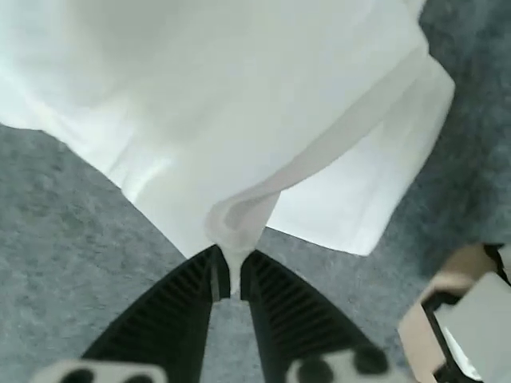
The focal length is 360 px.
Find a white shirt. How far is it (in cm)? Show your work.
Location: (240, 144)
Edges: (24, 128), (441, 128)
Size in pixels = 441 - 24 = 417 px
Physical size ≈ 22.1 cm
Distance from the camera = focal length * physical size / size in pixels = 360 * 22.1 / 417 = 19.1 cm
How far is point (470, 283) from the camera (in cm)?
22.5
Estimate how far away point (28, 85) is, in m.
0.169
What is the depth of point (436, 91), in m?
0.184
